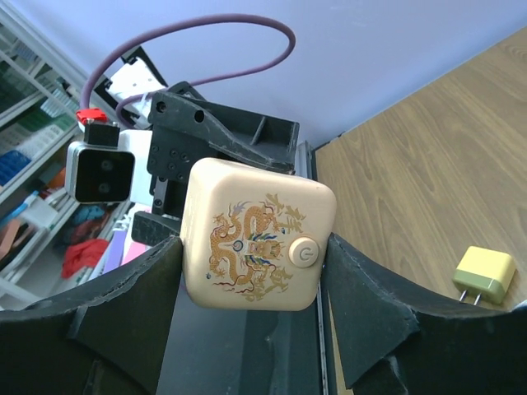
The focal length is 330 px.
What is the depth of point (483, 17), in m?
0.58
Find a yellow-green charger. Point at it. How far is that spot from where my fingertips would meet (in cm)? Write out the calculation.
Where the fingertips would meet: pixel (253, 241), depth: about 14.9 cm
Yellow-green charger: pixel (485, 274), depth: about 30.4 cm
Forward = object depth - fingertip depth = 30.4 - 14.9 = 15.5 cm
Right of the fingertips: about 21.4 cm
Down from the fingertips: about 5.1 cm
Total distance = sqrt(forward^2 + right^2 + down^2) = sqrt(15.5^2 + 21.4^2 + 5.1^2) = 26.9 cm
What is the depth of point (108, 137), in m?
0.24
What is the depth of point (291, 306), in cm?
13.5
